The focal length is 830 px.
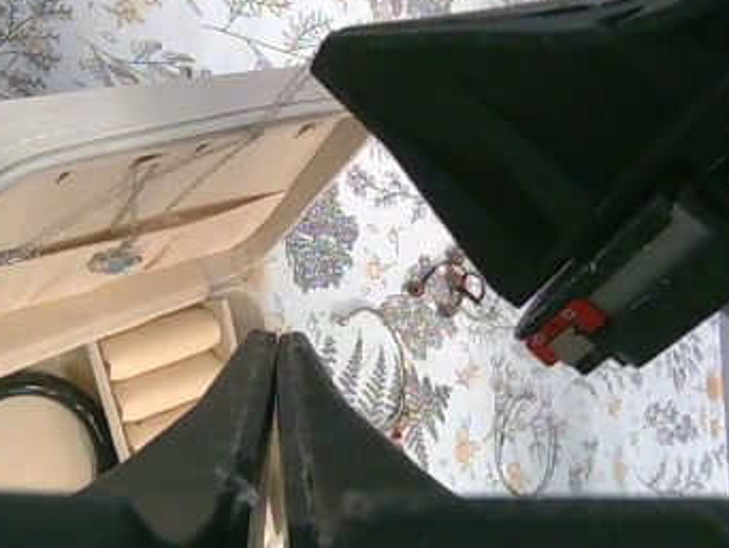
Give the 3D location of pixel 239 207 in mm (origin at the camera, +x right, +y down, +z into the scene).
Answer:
(-46, -24, 302)

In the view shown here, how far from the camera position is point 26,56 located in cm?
30.3

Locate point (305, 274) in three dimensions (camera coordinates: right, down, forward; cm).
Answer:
(-2.9, 0.0, 40.5)

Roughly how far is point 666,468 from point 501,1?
38.8 centimetres

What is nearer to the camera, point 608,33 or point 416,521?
point 416,521

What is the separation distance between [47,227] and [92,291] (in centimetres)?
5.8

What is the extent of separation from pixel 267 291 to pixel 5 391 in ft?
0.457

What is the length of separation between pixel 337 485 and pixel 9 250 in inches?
6.94

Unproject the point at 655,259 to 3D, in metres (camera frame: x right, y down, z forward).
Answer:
(0.054, -0.003, 0.160)

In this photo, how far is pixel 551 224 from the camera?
0.604 ft

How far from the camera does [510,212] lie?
0.622 feet

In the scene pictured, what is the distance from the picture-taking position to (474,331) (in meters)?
0.506

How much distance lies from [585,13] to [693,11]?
29 mm

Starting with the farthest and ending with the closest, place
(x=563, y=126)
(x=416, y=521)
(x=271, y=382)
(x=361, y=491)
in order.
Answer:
(x=563, y=126) > (x=271, y=382) > (x=361, y=491) > (x=416, y=521)

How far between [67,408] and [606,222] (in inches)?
8.06

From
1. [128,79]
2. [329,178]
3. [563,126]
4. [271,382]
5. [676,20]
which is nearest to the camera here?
[271,382]

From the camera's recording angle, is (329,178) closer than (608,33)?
No

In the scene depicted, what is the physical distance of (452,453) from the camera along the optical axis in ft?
1.564

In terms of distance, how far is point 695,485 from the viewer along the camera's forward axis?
2.390ft

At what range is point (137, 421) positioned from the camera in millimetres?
298

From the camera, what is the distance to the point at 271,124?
238 mm

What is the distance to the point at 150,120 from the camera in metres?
0.200

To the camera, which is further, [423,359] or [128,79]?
[423,359]
